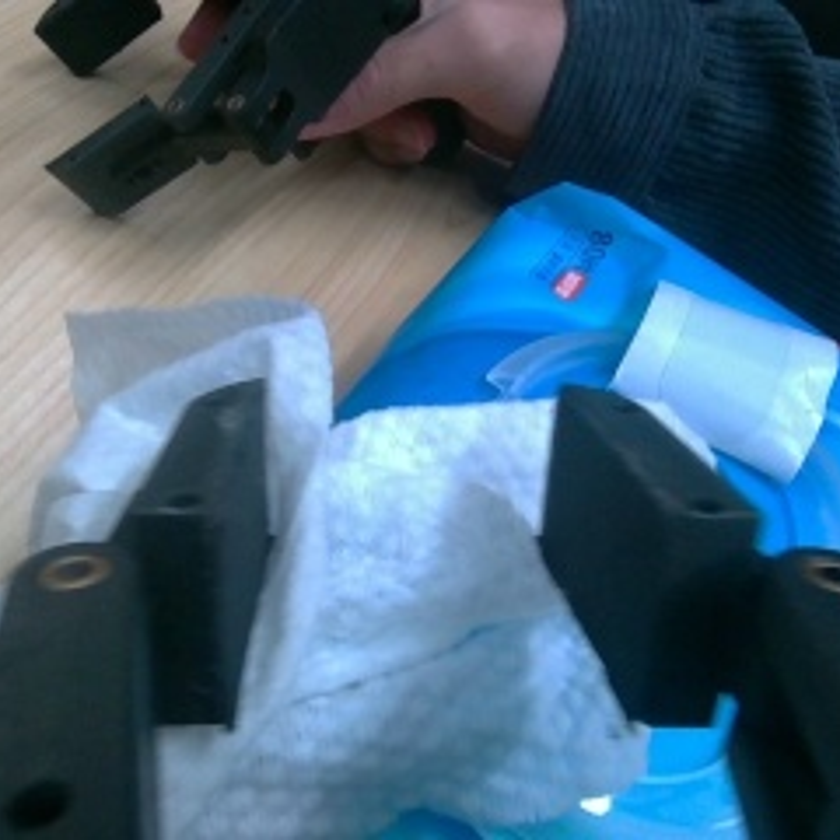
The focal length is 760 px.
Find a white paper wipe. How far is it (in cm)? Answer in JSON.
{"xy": [740, 369], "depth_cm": 14.6}
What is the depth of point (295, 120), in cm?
21.5
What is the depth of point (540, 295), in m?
0.17
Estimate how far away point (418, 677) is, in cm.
10.1
